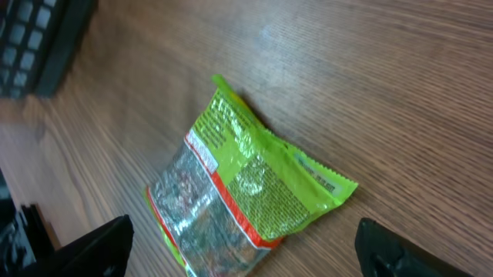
**For this frame, decide whether the end effector is aligned with the packet at (242,191) to within 0.02 m. Answer in JSON.**
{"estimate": false}

**If the end effector travels 0.05 m straight along where it's pointed, does it stop short of the packet at (242,191)? Answer in JSON.**
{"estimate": true}

